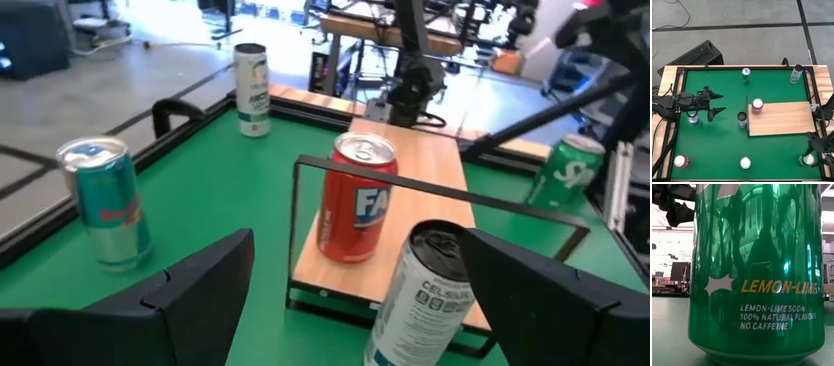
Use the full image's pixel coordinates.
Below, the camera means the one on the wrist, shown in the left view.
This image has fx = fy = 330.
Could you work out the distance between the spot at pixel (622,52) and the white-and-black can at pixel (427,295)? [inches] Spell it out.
nineteen inches
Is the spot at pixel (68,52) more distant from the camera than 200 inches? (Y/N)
N
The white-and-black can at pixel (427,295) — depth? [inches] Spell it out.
eight inches
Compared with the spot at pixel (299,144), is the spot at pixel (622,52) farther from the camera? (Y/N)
N
